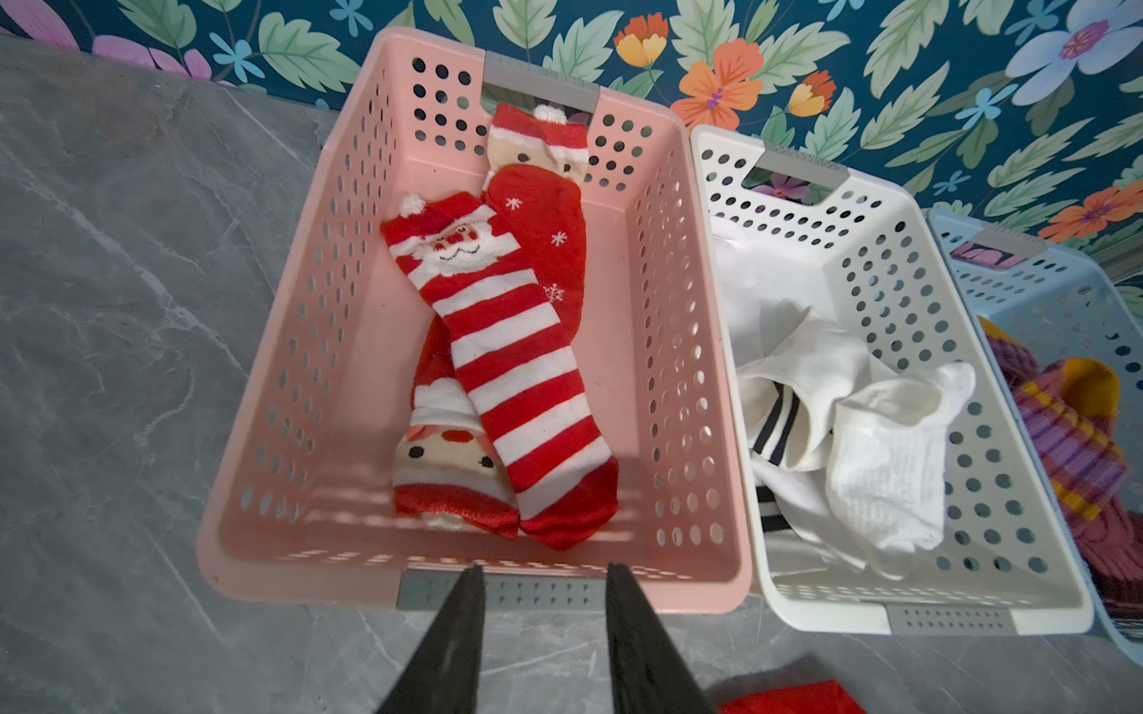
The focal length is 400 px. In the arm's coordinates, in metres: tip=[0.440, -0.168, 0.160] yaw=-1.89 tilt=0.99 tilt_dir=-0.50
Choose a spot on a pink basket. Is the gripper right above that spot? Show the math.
Pink basket: pixel (296, 588)
Where the gripper would land: (508, 587)
Error right in the image ≈ -0.071 m
Error up in the image ≈ 0.000 m
Image right, in the arm's axes = (cos(yaw), sin(yaw)) = (cos(-1.89), sin(-1.89)) = (-0.314, -0.949)
Image up, in the arm's axes = (-sin(yaw), cos(yaw)) = (0.949, -0.314)
Move = error right * image right + error up * image up = -0.071 * (-0.314, -0.949) + 0.000 * (0.949, -0.314) = (0.022, 0.067) m
Goal = tip + move = (0.440, -0.168) + (0.022, 0.067) = (0.462, -0.101) m
Distance to move = sqrt(0.022^2 + 0.067^2) = 0.071 m
Lined up (within 0.02 m)? 0.071 >= 0.02, so no
